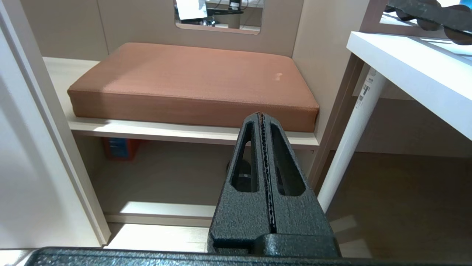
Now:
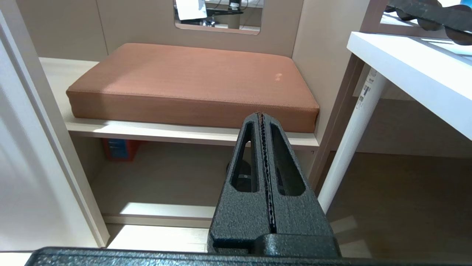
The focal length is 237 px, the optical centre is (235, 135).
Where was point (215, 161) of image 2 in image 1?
[215, 161]
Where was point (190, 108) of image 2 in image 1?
[190, 107]
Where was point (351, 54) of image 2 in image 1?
[350, 54]
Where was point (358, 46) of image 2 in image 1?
[357, 46]
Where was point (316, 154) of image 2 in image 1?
[316, 153]
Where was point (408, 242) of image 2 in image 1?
[407, 242]
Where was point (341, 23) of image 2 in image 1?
[341, 23]
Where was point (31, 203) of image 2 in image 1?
[32, 201]
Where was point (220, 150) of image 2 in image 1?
[220, 149]
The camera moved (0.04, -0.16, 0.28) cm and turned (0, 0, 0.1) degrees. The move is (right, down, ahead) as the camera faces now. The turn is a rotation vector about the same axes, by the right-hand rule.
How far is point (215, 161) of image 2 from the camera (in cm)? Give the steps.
In image 1: (215, 161)
Lens distortion: small
Corrected for the turn = (215, 161) rotated by (0, 0, -0.1) degrees = (215, 161)
Disparity in x = 215 - 215 = 0 px, too small to triangulate
Depth by eye ~ 104.0 cm
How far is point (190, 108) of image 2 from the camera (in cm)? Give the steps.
In image 1: (190, 107)
Lens distortion: small
Corrected for the turn = (190, 107) rotated by (0, 0, -0.1) degrees = (190, 107)
Disparity in y = 107 - 108 = -1 px, too small to triangulate
Depth by eye ~ 63.3 cm
